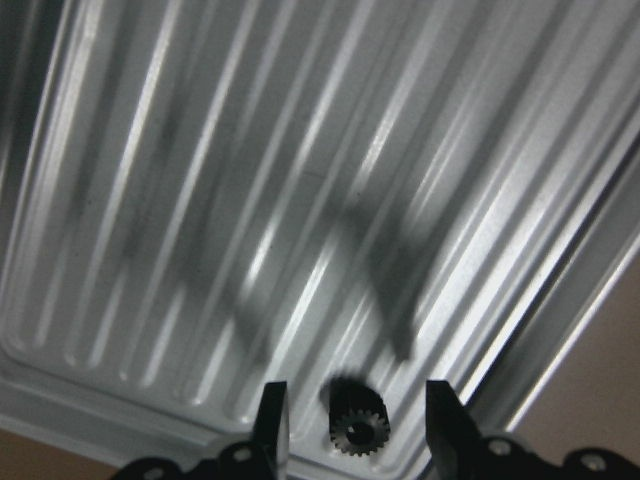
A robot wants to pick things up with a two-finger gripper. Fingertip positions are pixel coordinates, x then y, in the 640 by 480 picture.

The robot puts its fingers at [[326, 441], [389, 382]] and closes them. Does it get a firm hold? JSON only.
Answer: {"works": true}

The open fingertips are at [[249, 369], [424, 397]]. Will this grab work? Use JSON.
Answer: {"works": false, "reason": "slips"}

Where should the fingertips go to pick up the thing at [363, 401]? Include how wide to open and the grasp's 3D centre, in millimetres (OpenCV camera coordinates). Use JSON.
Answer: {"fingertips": [[300, 418], [418, 407]], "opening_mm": 44, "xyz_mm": [14, 64, 172]}

